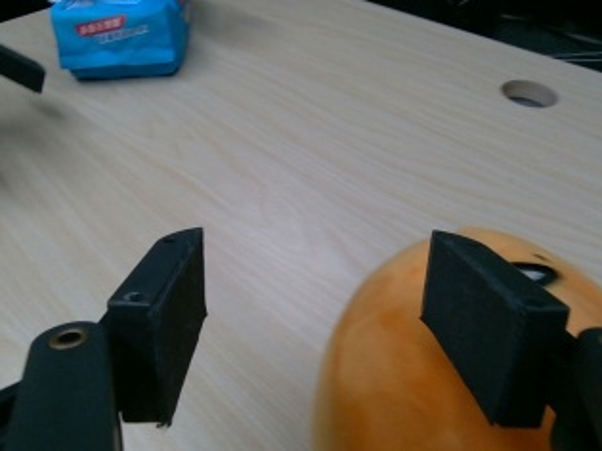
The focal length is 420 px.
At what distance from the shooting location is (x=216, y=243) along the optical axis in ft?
0.878

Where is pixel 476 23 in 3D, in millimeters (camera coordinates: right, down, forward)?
(664, -766, 1616)

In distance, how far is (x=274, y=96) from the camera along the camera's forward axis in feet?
1.279

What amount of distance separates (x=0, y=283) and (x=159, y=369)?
0.237 m

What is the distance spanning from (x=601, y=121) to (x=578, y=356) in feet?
1.270

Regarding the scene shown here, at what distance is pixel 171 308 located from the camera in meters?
0.072

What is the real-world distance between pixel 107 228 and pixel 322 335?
161 mm

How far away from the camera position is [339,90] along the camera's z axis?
398 millimetres

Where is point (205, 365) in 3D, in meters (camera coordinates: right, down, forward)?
(-0.050, 0.073, 0.213)

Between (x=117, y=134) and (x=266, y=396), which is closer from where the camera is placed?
(x=266, y=396)

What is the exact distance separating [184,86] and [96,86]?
0.292ft

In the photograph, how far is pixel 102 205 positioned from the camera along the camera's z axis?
29.0 centimetres

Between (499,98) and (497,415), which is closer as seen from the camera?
(497,415)

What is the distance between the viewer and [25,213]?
28.2cm

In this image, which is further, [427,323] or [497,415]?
[427,323]

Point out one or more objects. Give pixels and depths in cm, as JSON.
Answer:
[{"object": "wipes pack", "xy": [125, 33], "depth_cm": 37.5}]

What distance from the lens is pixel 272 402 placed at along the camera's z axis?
0.202m

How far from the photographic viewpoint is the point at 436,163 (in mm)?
327
